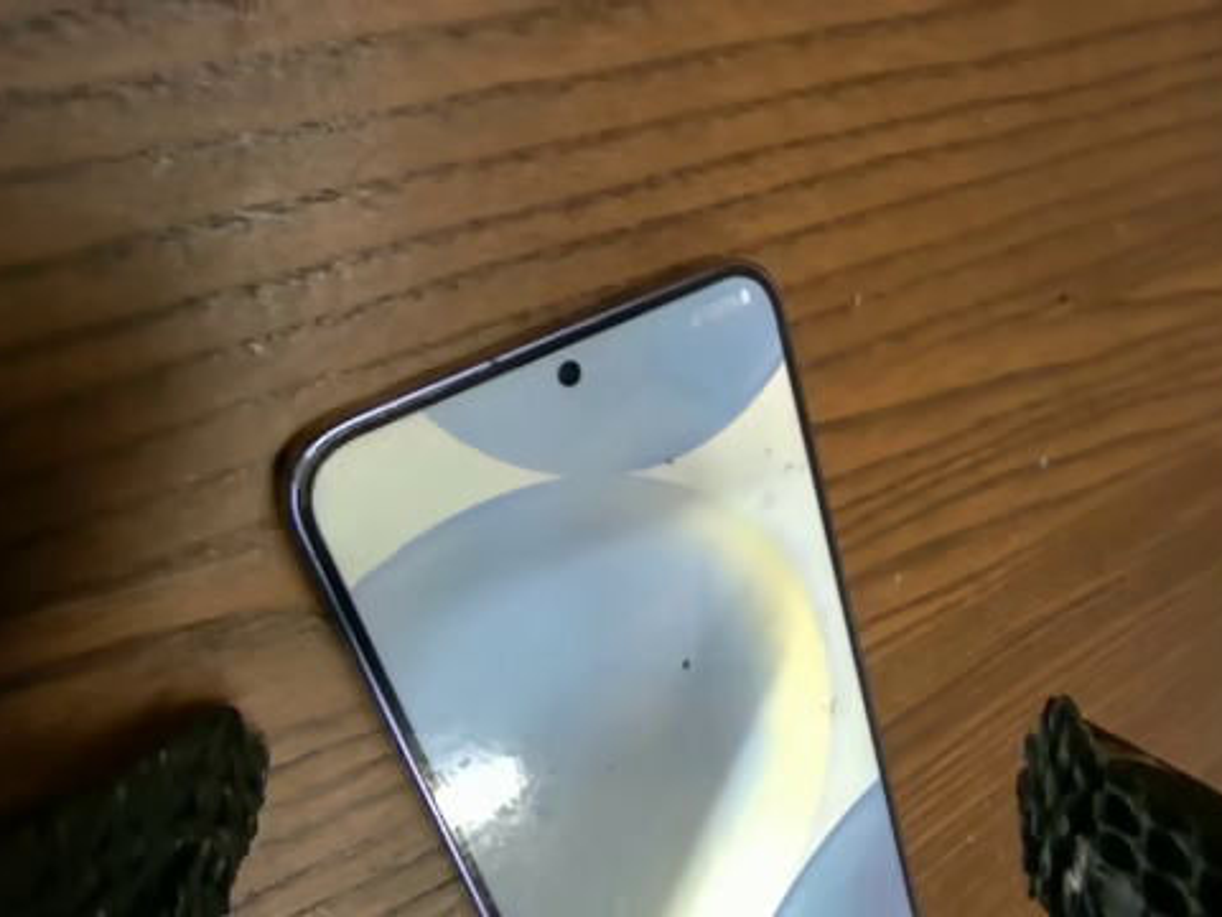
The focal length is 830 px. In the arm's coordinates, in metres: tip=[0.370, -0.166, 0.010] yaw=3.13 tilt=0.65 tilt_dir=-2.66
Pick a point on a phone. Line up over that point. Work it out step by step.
Phone: pixel (558, 518)
Going straight down, the gripper lands at: (530, 670)
Offset right in the picture ≈ 0.005 m
Offset up in the picture ≈ 0.022 m
Picture right, in the arm's axes = (cos(yaw), sin(yaw)) = (cos(3.13), sin(3.13)) = (-1.000, 0.012)
Picture up, in the arm's axes = (-sin(yaw), cos(yaw)) = (-0.012, -1.000)
Move = offset right × picture right + offset up × picture up = 0.005 × (-1.000, 0.012) + 0.022 × (-0.012, -1.000) = (-0.005, -0.022) m
New position = tip + move = (0.370, -0.166) + (-0.005, -0.022) = (0.365, -0.188) m
Distance to move = √((-0.005)² + (-0.022)²) = 0.023 m
Lined up before moving (within 0.02 m)? 0.023 ≥ 0.02, so no
